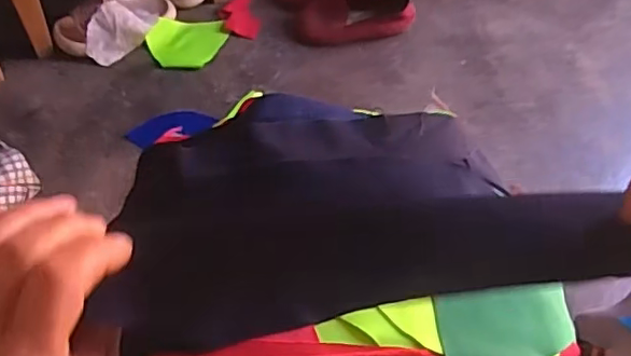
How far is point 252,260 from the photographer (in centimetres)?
42.9

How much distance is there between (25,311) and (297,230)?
0.251 m

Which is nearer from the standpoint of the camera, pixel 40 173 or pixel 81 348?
pixel 81 348

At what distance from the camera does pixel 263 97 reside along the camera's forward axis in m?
0.545

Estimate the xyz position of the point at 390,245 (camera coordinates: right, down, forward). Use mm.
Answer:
(52, 49, 443)

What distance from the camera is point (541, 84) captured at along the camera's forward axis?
121.4cm

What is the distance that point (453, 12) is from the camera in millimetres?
1280

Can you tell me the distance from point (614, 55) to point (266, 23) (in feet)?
2.176

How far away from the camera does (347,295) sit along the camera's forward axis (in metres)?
0.427

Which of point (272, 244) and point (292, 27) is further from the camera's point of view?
point (292, 27)

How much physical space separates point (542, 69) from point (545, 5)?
15.5 cm

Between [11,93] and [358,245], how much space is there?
2.840 feet

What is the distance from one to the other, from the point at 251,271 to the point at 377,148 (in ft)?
0.462

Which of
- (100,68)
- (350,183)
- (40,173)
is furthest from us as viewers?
(100,68)

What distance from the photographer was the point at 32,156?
985mm

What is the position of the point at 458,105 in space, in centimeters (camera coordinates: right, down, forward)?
(25.7, -13.0, 117.8)

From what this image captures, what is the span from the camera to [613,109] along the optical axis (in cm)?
120.6

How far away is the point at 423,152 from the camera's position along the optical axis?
0.495m

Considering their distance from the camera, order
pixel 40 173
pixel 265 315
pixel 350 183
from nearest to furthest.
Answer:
pixel 265 315
pixel 350 183
pixel 40 173

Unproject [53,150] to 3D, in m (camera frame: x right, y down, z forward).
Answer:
(-0.441, -0.046, 0.999)

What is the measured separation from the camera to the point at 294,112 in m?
0.518

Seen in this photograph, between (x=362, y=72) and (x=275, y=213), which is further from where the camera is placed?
(x=362, y=72)

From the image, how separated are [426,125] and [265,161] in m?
0.146
